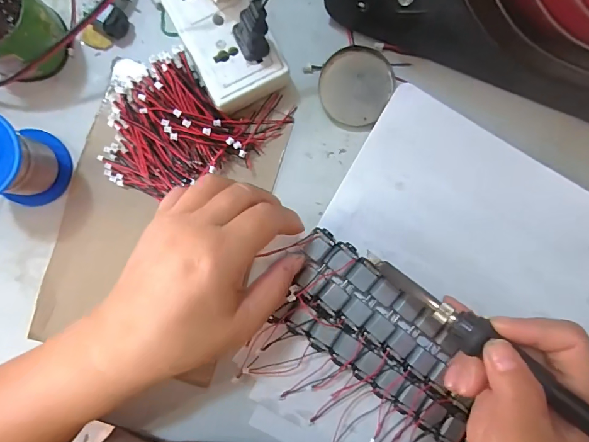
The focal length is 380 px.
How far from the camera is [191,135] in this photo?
25.9cm

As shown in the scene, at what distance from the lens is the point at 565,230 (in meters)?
0.286

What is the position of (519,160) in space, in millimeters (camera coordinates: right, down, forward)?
(173, -46, 286)

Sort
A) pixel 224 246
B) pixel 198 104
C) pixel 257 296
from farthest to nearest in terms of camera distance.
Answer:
pixel 198 104 > pixel 257 296 > pixel 224 246

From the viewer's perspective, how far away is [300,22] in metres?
0.287

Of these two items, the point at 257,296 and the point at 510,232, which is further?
the point at 510,232

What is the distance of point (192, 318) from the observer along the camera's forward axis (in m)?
0.188

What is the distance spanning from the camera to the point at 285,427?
11.11 inches

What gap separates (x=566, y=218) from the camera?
285 mm

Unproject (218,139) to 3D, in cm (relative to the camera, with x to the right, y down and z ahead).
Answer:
(-5.2, -5.7, 26.3)

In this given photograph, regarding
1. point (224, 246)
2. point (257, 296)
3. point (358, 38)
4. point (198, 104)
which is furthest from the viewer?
point (358, 38)

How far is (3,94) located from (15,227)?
95 mm

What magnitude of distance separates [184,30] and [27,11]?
91mm

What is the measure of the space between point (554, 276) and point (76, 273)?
14.18 inches

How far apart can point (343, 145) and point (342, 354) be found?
154 millimetres

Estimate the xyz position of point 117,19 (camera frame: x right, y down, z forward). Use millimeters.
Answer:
(-123, -140, 264)

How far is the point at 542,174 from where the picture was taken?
28.5 cm

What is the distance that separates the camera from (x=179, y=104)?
0.256m

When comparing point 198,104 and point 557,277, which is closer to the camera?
point 198,104

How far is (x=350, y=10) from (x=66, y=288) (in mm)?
285

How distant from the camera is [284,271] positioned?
0.231 m

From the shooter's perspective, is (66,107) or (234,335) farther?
(66,107)

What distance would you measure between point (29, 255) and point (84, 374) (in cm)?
12.8
